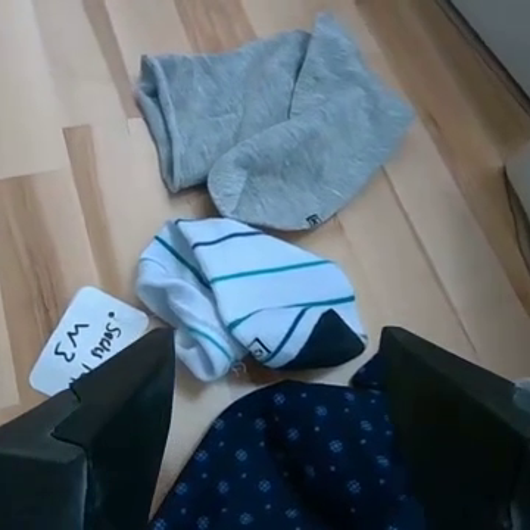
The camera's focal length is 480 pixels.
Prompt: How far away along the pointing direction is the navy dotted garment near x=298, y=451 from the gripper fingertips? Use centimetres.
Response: 5.3 centimetres.

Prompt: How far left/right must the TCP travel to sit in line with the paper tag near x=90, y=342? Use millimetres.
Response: Left 72 millimetres.

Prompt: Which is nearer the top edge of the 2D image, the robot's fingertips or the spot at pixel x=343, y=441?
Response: The robot's fingertips.

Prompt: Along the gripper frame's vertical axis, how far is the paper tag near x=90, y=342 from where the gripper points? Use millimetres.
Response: Down 49 millimetres.

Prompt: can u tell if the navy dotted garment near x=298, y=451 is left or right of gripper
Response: Right.

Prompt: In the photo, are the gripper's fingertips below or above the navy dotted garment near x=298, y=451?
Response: Above.

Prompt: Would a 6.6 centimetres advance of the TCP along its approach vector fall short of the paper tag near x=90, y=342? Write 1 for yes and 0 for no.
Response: 1

